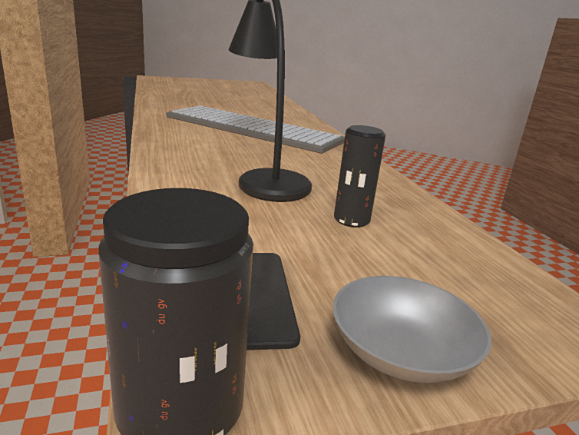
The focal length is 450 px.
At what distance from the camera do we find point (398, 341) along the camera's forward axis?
40.8 centimetres

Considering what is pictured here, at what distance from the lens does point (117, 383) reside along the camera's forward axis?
275 millimetres

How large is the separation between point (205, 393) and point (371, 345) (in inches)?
6.98

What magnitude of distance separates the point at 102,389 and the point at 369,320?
1091 millimetres

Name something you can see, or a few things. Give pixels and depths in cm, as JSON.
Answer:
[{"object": "jar", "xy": [176, 313], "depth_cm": 24.1}, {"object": "keyboard", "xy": [258, 128], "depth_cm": 103.8}, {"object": "bowl", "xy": [411, 328], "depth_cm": 42.7}, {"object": "can", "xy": [358, 175], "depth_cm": 59.7}]

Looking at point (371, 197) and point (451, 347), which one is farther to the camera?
point (371, 197)

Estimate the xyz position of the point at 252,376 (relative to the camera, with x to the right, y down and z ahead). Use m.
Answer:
(-0.029, 0.126, 0.360)

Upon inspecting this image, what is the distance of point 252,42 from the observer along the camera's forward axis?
0.820m

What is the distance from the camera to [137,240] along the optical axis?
230 mm

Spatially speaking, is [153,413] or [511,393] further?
[511,393]

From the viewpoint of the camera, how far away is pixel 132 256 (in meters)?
0.233

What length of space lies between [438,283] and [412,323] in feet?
0.327

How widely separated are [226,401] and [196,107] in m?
1.005

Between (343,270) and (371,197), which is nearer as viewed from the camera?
(343,270)

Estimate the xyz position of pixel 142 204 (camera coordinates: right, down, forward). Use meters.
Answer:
(-0.088, -0.008, 0.270)

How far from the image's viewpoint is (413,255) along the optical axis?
22.50 inches

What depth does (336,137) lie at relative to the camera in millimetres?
1032

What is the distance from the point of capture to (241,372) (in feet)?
0.979
